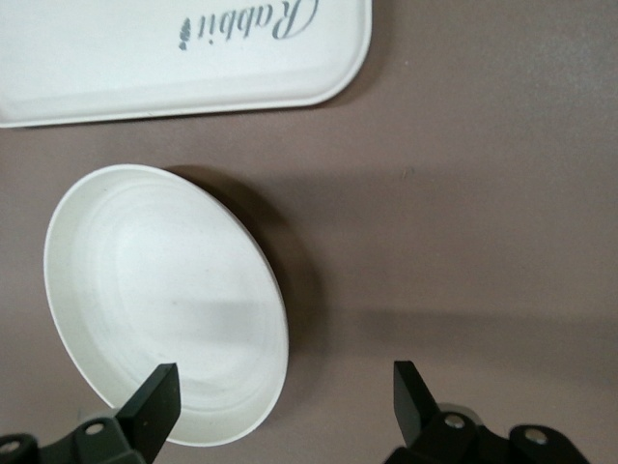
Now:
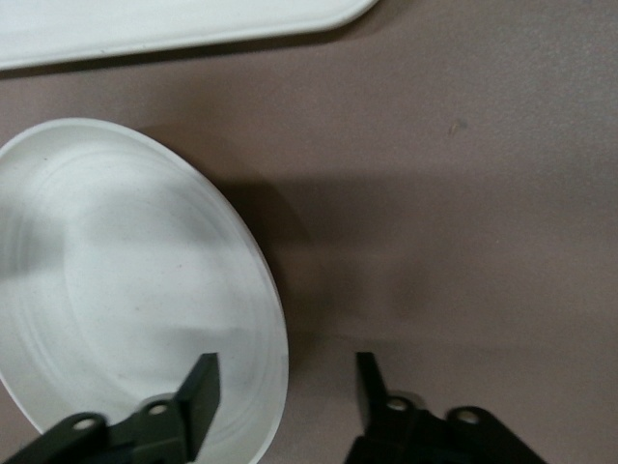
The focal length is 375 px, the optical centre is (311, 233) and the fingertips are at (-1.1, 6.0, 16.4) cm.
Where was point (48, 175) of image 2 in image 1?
[107, 200]
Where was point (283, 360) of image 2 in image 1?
[287, 335]
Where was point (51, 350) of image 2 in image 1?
[106, 335]
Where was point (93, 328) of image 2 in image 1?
[138, 317]
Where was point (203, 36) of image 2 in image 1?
[223, 106]
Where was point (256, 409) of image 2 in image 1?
[267, 374]
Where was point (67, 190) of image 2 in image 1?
[119, 211]
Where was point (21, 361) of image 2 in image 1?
[84, 342]
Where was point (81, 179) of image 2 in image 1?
[131, 203]
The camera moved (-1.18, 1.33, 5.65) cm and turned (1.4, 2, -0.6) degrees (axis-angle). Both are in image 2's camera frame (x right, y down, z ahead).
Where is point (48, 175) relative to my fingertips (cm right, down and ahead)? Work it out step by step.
Same point in image 1: (107, 200)
Lens distortion: small
Without the rotation = (107, 200) rotated by (-1.4, -2, 0.6) degrees = (90, 206)
Parallax in x = 90 - 48 = 42 px
Pixels from centre = 90 - 311 = -221 px
Depth = (focal length * move right - pixels from centre * move ahead) / parallax = (375 * (-1.18) - (-221) * 5.65) / 42 = (-442.5 - (-1248.65)) / 42 = 806.15 / 42 = 19.2 cm
Right of the camera = (x - centre x) * depth / focal length = (48 - 311) * 19.2 / 375 = -13.5 cm
Down from the camera = (y - centre y) * depth / focal length = (175 - 233) * 19.2 / 375 = -3.0 cm
From the fingertips = (right, down, depth) - fingertips = (-13.5, -3.0, 19.2) - (-1.1, 6.0, 16.4) = (-12.4, -9.0, 2.8) cm
Would the fingertips close on that exact spot? no
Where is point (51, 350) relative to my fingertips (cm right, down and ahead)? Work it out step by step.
Same point in image 1: (106, 335)
Lens distortion: small
Without the rotation = (106, 335) rotated by (-1.4, -2, 0.6) degrees = (86, 345)
Parallax in x = 86 - 51 = 35 px
Pixels from centre = 86 - 311 = -225 px
Depth = (focal length * move right - pixels from centre * move ahead) / parallax = (375 * (-1.18) - (-225) * 5.65) / 35 = (-442.5 - (-1271.25)) / 35 = 828.75 / 35 = 23.7 cm
Right of the camera ≈ -16.6 cm
Down from the camera ≈ 7.5 cm
From the fingertips = (right, down, depth) - fingertips = (-16.6, 7.5, 23.7) - (-1.1, 6.0, 16.4) = (-15.5, 1.5, 7.3) cm
Would the fingertips close on that exact spot? no
